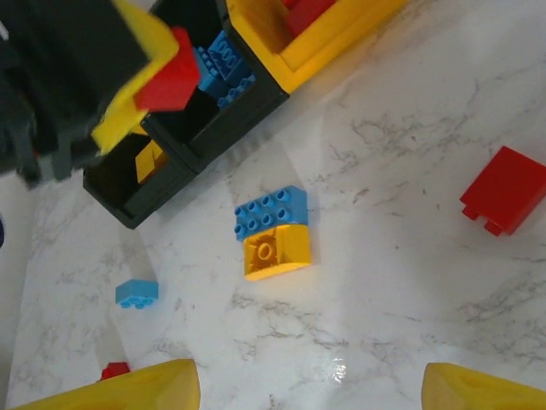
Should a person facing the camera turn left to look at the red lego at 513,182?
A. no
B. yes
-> B
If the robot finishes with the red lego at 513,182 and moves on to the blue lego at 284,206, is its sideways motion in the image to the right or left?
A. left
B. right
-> A
